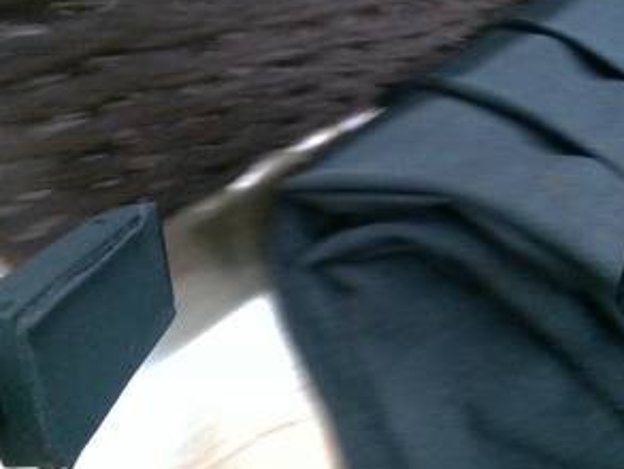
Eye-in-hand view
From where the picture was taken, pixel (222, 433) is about 0.131 m away.
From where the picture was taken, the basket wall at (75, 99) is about 0.099 m away.
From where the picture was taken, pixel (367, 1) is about 0.128 m away.
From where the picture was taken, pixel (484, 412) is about 0.131 m away.
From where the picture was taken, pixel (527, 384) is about 0.128 m away.
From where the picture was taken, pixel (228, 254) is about 0.153 m away.
